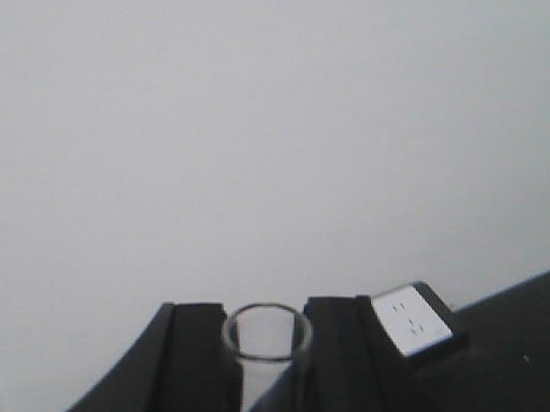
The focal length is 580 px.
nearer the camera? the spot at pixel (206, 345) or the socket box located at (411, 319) spot at pixel (206, 345)
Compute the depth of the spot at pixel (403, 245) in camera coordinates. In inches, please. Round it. 33
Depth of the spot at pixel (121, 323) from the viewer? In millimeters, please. 654
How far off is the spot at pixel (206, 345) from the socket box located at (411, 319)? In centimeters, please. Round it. 72
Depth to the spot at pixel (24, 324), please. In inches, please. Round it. 24
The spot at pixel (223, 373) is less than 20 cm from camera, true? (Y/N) Y
